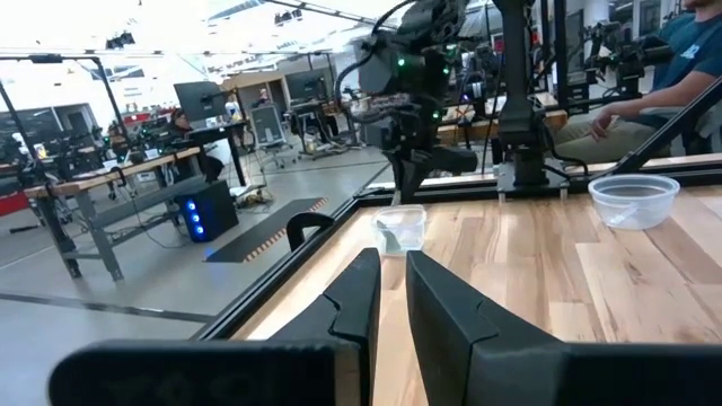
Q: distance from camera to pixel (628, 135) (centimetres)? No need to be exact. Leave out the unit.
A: 152
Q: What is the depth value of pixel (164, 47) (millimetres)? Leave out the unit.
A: 5038
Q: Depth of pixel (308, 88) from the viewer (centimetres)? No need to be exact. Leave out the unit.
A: 563
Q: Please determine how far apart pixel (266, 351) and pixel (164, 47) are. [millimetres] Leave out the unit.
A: 6129
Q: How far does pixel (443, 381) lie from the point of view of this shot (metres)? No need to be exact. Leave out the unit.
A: 0.07
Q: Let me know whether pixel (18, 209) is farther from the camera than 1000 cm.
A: Nope
